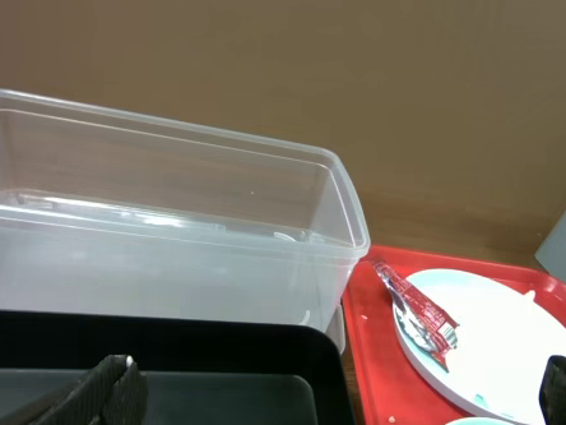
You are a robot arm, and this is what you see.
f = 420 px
I need to move sideways to line up with the black tray at column 247, row 401, and the move is 0.064 m to the left.
Moving straight along its axis, the tool tip reaches the level of the black tray at column 247, row 401 after 0.127 m.
